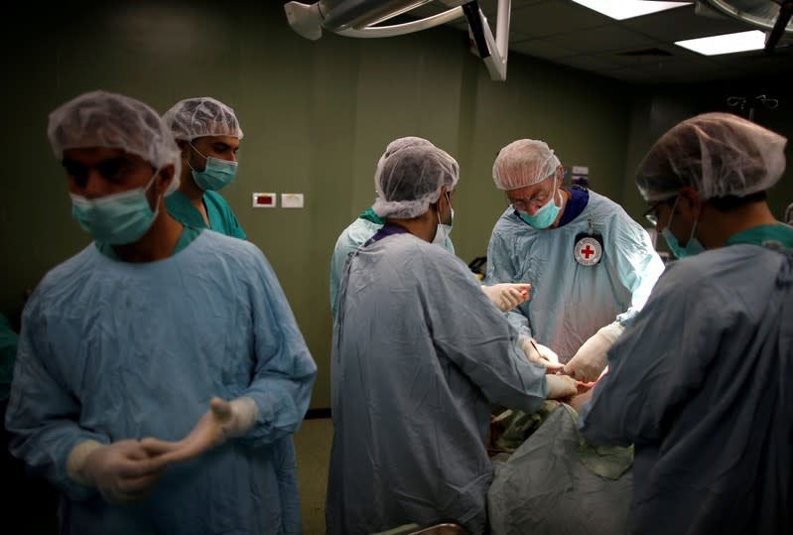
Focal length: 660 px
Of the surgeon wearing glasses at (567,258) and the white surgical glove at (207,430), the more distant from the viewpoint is the surgeon wearing glasses.
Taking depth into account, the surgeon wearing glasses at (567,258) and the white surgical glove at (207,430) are 1.45 meters apart.
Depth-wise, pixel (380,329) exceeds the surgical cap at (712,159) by 0.29 meters.
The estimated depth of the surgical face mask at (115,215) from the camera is 1.19 meters.
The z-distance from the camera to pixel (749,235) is 1.21 meters.
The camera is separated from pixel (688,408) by 1.20 meters.
